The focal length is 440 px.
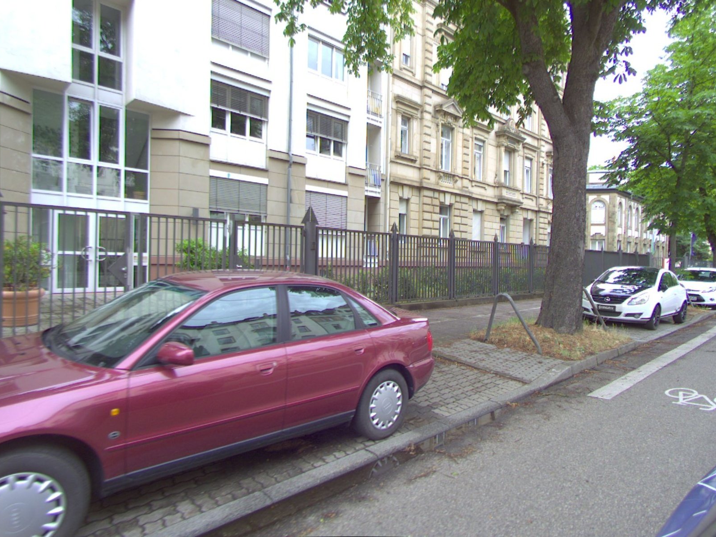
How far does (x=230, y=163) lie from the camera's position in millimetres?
14437

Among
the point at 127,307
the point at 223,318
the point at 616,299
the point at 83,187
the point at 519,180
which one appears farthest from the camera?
the point at 519,180

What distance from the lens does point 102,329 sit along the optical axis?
352 cm

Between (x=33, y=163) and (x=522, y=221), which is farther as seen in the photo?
(x=522, y=221)

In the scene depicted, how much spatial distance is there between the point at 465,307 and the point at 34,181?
41.3ft

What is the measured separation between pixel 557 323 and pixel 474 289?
5984mm

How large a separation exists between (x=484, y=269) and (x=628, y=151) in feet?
19.4

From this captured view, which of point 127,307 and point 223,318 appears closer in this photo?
point 127,307

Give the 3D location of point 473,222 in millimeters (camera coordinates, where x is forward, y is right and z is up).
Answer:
(24685, 6432, 2460)

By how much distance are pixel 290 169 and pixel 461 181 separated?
35.4 ft

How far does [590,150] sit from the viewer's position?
7.96 m

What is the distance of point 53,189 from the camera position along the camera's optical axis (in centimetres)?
1219

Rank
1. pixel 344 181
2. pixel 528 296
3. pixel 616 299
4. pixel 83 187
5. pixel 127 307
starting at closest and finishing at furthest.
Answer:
pixel 127 307, pixel 616 299, pixel 83 187, pixel 528 296, pixel 344 181

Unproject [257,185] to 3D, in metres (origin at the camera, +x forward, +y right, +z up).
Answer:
(15.18, -3.43, 2.75)

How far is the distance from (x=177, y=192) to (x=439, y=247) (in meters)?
7.91

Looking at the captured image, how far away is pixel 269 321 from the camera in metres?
4.80

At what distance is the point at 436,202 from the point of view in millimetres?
21745

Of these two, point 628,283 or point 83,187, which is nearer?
point 628,283

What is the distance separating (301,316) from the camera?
4613 millimetres

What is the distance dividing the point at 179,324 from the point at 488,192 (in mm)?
23477

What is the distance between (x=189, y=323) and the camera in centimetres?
414

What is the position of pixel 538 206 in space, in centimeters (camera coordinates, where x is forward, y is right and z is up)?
(2925, 1188, 396)

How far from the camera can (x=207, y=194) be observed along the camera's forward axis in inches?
547
